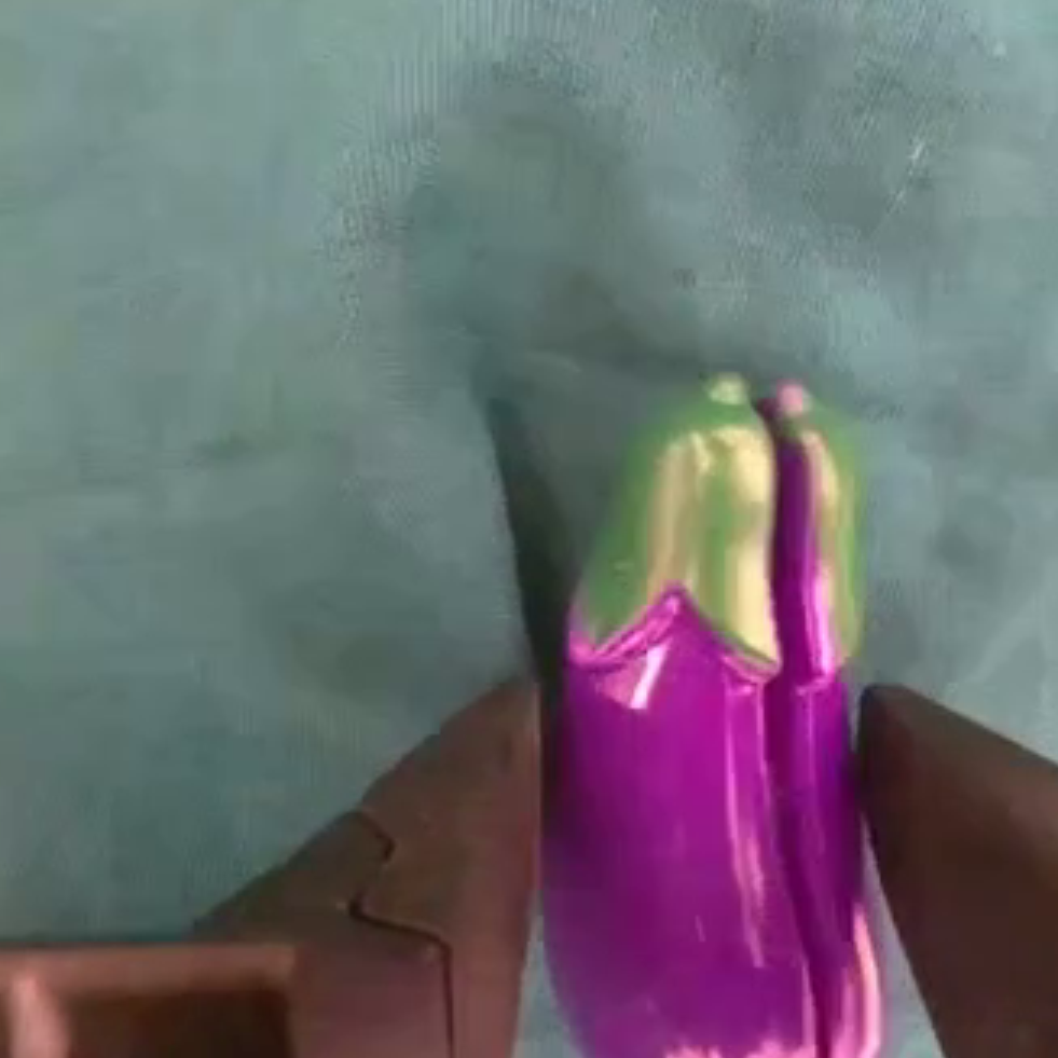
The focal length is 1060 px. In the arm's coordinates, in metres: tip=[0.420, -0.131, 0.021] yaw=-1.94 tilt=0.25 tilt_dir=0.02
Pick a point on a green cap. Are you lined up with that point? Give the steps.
Green cap: pixel (703, 535)
Spot straight below the gripper: (688, 731)
Error right in the picture ~ 0.002 m
Error up in the picture ~ 0.021 m
Picture right, in the arm's axes = (cos(yaw), sin(yaw)) = (cos(-1.94), sin(-1.94)) = (-0.361, -0.933)
Picture up, in the arm's axes = (-sin(yaw), cos(yaw)) = (0.933, -0.361)
Move = error right * picture right + error up * picture up = 0.002 * (-0.361, -0.933) + 0.021 * (0.933, -0.361) = (0.019, -0.009) m
Target = tip + move = (0.420, -0.131) + (0.019, -0.009) = (0.439, -0.140) m
Length of the move = sqrt(0.019**2 + (-0.009)**2) = 0.021 m
Lined up (within 0.02 m)? 0.021 >= 0.02, so no
